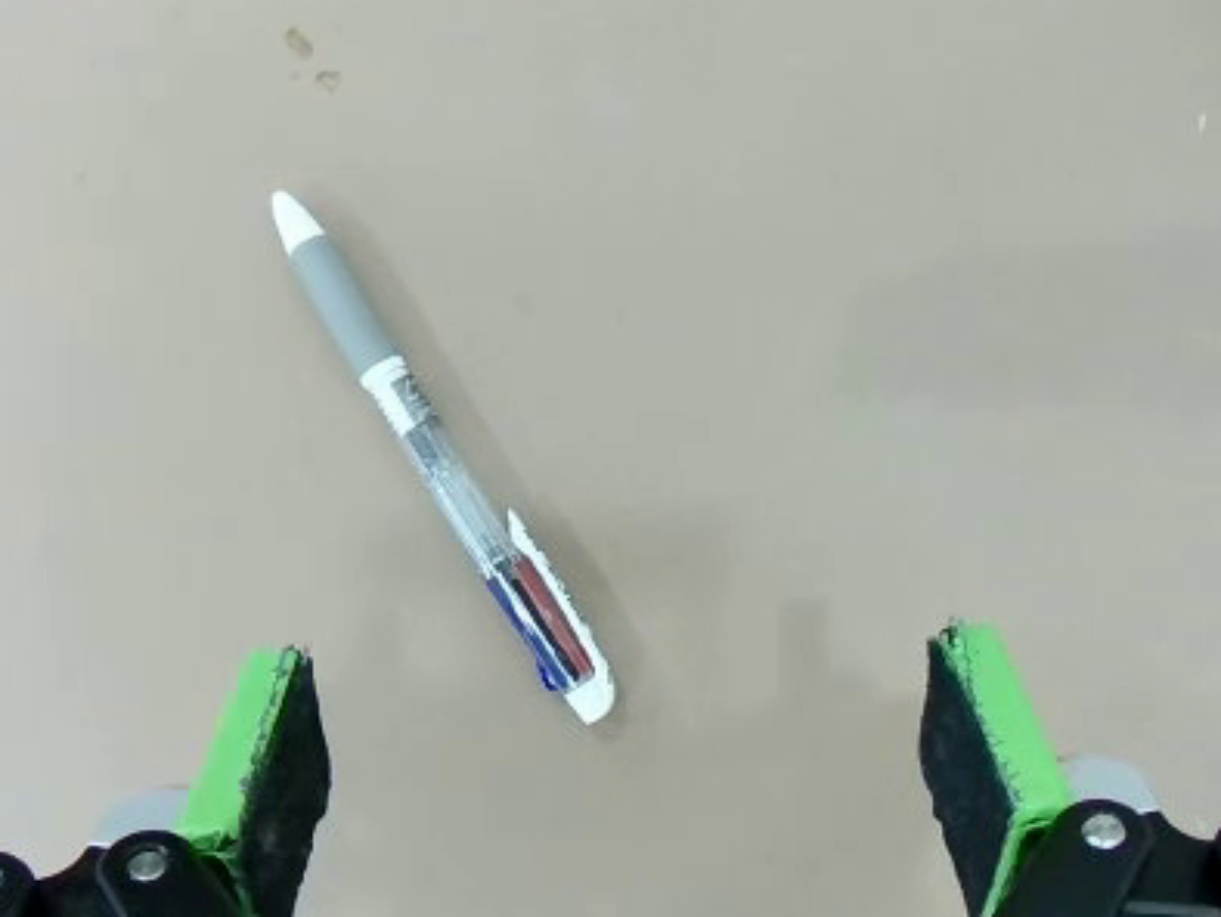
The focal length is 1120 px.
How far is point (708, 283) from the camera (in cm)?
24.8
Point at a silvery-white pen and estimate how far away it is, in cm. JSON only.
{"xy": [435, 466], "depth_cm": 24.4}
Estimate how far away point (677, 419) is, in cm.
24.5
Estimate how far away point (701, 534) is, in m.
0.241
